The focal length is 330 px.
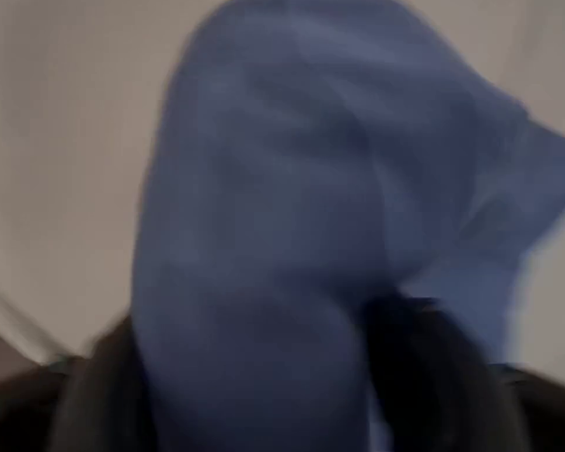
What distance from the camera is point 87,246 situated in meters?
0.166

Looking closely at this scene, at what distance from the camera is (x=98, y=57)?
0.448 feet

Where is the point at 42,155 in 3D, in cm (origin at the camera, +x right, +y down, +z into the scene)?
(-13.1, -3.0, 14.8)

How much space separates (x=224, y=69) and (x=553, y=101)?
21.4 centimetres

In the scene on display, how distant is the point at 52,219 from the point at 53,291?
0.154 feet

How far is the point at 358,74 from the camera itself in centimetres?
12.8

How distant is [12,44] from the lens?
0.124m

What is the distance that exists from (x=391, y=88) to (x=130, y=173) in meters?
0.134

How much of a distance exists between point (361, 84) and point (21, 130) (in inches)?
7.08

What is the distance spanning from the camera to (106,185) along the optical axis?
0.159 meters

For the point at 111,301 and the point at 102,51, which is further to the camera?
the point at 111,301

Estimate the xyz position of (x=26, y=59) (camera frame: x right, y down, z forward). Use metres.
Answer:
(-0.141, -0.079, 0.129)

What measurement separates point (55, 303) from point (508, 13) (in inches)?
13.36

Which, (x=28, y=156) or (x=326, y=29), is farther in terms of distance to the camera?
(x=28, y=156)

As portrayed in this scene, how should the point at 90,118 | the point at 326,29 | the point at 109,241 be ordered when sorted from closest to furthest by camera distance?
the point at 326,29, the point at 90,118, the point at 109,241

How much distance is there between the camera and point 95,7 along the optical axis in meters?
0.126

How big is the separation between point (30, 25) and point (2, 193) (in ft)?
0.317

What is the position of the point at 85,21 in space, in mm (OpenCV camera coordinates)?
(-104, -98, 128)

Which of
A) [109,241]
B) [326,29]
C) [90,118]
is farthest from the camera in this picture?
[109,241]

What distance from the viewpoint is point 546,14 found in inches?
6.00

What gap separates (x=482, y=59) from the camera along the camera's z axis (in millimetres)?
150

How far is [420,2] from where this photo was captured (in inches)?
5.46
